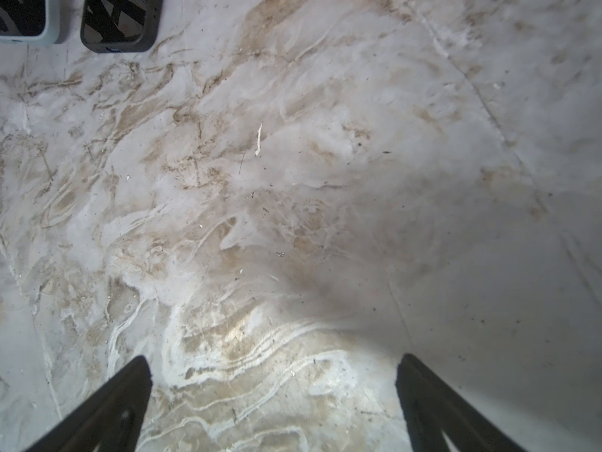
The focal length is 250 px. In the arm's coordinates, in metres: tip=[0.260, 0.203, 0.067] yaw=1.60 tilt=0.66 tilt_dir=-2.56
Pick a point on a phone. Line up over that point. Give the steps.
Phone: pixel (120, 24)
Going straight down, the gripper lands at: (307, 327)
Error right in the picture ~ -0.135 m
Error up in the picture ~ 0.199 m
Picture right, in the arm's axes = (cos(yaw), sin(yaw)) = (cos(1.60), sin(1.60)) = (-0.029, 1.000)
Picture up, in the arm's axes = (-sin(yaw), cos(yaw)) = (-1.000, -0.029)
Move = error right * picture right + error up * picture up = -0.135 * (-0.029, 1.000) + 0.199 * (-1.000, -0.029) = (-0.195, -0.141) m
Goal = tip + move = (0.260, 0.203) + (-0.195, -0.141) = (0.065, 0.062) m
Distance to move = sqrt((-0.195)**2 + (-0.141)**2) = 0.241 m
Lined up to begin with (within 0.02 m)? 0.241 >= 0.02, so no
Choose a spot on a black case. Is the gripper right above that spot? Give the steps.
Black case: pixel (140, 44)
Going straight down, the gripper lands at: (307, 327)
Error right in the picture ~ -0.119 m
Error up in the picture ~ 0.182 m
Picture right, in the arm's axes = (cos(yaw), sin(yaw)) = (cos(1.60), sin(1.60)) = (-0.029, 1.000)
Picture up, in the arm's axes = (-sin(yaw), cos(yaw)) = (-1.000, -0.029)
Move = error right * picture right + error up * picture up = -0.119 * (-0.029, 1.000) + 0.182 * (-1.000, -0.029) = (-0.179, -0.124) m
Goal = tip + move = (0.260, 0.203) + (-0.179, -0.124) = (0.081, 0.079) m
Distance to move = sqrt((-0.179)**2 + (-0.124)**2) = 0.218 m
Lined up (within 0.02 m)? 0.218 >= 0.02, so no
